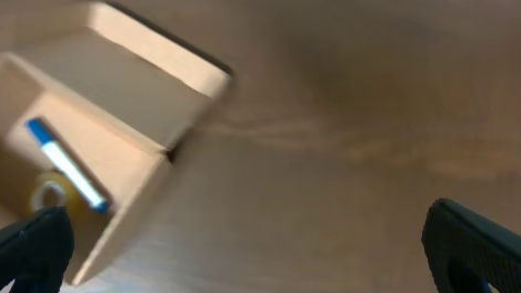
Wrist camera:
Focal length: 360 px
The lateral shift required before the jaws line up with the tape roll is 22 cm left.
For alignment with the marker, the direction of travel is left.
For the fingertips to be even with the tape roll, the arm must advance 25 cm.
